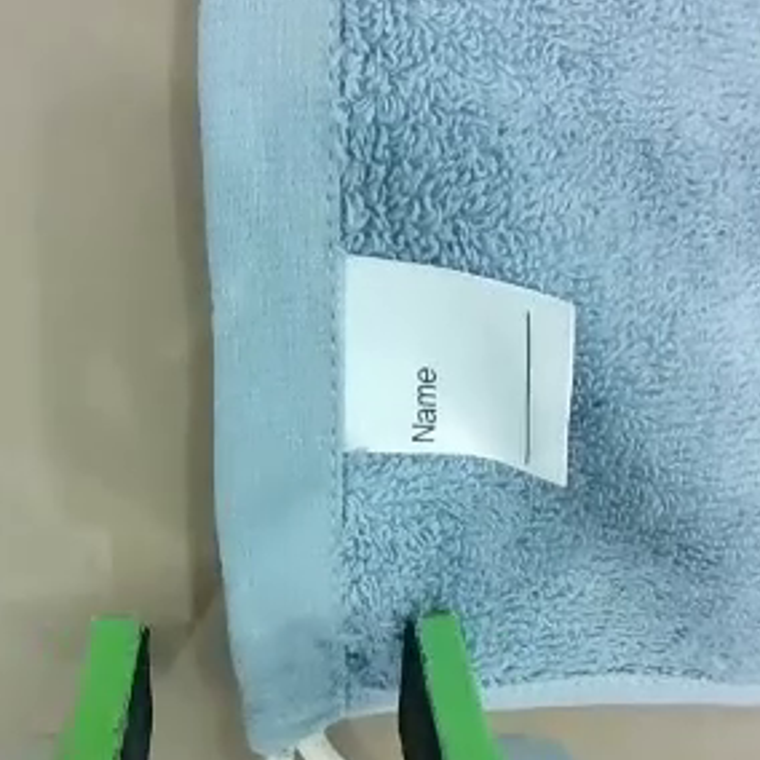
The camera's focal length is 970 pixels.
(1) Would you say the small white label is wider than 2 centimeters?
Solution: Yes.
(2) On screen, must the small white label move down or up to reach the light blue-grey towel at (702, 52)?
Solution: up
(3) Toward which side of the frame must the light blue-grey towel at (702, 52) be moved to get to the small white label? Say left or right.
Solution: left
